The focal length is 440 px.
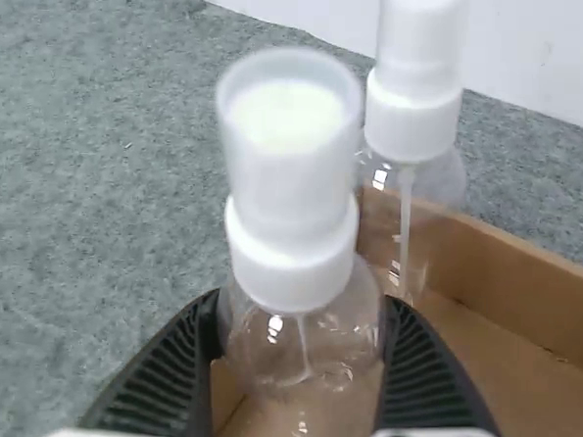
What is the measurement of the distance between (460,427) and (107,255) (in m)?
0.198

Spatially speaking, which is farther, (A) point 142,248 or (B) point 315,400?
(A) point 142,248

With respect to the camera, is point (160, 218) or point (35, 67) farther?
point (35, 67)

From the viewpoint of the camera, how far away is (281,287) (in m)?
0.080

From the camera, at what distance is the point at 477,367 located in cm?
18.7

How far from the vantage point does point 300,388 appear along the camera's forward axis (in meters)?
0.105

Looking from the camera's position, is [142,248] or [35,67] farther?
[35,67]

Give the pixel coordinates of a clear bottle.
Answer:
(300, 322)

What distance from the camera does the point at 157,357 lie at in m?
0.093

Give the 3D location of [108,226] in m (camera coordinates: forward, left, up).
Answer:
(0.241, 0.098, -0.004)

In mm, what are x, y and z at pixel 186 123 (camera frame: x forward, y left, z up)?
(289, 68, 61)

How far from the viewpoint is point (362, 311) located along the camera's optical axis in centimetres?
10.3

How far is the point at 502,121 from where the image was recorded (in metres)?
0.282

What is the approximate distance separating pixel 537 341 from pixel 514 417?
3.4 cm

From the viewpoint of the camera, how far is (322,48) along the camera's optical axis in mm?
337

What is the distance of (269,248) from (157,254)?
0.170m

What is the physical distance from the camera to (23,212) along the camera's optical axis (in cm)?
24.8

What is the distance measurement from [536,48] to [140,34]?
0.283 m
